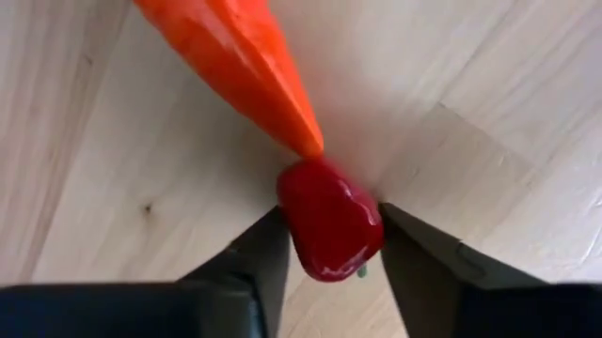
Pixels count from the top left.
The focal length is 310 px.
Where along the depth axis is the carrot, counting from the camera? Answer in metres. I'd estimate 0.066 m.
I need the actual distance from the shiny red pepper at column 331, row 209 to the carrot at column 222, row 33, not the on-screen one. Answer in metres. My estimate is 0.050 m.
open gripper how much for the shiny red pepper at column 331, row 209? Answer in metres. roughly 0.025 m
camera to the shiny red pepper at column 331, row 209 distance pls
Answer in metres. It's 0.081 m away.
